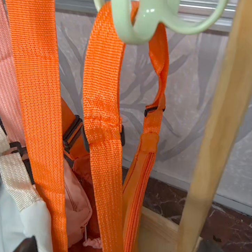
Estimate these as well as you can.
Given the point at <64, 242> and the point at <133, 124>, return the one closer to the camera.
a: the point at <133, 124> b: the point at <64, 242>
b: the point at <64, 242>
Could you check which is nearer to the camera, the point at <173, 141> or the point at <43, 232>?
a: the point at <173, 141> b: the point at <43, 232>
b: the point at <43, 232>
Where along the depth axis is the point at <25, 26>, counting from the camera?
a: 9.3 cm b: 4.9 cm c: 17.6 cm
c: 17.6 cm
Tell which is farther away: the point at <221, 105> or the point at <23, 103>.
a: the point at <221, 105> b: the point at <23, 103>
b: the point at <23, 103>
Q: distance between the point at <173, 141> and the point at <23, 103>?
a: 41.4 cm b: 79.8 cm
a: 41.4 cm
